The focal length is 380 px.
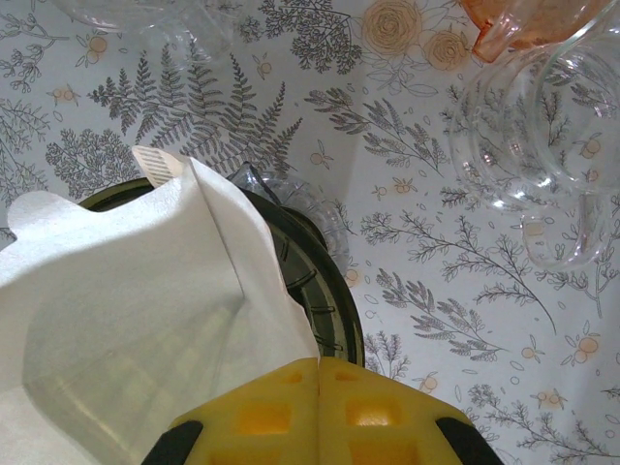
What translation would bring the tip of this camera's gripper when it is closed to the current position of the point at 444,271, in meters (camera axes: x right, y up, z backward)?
(0.093, 0.007, -0.179)

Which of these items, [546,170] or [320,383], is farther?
[546,170]

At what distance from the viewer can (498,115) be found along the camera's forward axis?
0.854 feet

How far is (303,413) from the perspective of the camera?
2.59 inches

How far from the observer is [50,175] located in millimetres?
286

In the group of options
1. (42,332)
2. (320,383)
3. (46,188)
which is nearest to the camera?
(320,383)

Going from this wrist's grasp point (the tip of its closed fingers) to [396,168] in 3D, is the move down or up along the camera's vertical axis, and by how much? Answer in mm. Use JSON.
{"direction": "up", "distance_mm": 81}

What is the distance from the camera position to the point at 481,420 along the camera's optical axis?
11.02 inches

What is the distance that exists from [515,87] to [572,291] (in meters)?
0.15

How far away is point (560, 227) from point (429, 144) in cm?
10.9

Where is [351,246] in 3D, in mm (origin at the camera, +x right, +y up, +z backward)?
(28, -10, -275)

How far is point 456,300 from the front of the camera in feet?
0.90

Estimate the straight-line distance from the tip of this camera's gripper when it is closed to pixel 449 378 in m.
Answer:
0.22

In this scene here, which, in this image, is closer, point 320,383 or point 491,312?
point 320,383

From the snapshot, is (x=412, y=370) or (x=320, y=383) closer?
(x=320, y=383)

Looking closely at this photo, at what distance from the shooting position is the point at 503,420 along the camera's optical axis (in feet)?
0.92

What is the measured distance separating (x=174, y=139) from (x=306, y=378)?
0.24m

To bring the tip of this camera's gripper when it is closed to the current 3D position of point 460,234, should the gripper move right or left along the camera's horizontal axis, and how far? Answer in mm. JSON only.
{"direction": "right", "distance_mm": 104}

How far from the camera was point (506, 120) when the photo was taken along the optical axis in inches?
10.24

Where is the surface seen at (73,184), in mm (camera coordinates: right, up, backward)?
(-182, 36, -285)

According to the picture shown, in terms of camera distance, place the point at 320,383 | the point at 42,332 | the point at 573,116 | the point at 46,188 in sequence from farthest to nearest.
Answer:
the point at 46,188
the point at 573,116
the point at 42,332
the point at 320,383

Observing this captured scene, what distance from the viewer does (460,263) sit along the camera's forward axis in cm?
27.1

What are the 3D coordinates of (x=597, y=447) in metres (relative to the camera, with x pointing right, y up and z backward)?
(0.209, -0.158, -0.276)

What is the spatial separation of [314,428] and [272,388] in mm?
15

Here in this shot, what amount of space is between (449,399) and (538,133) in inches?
7.96

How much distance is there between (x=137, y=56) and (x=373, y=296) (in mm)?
246

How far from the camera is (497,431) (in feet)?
0.92
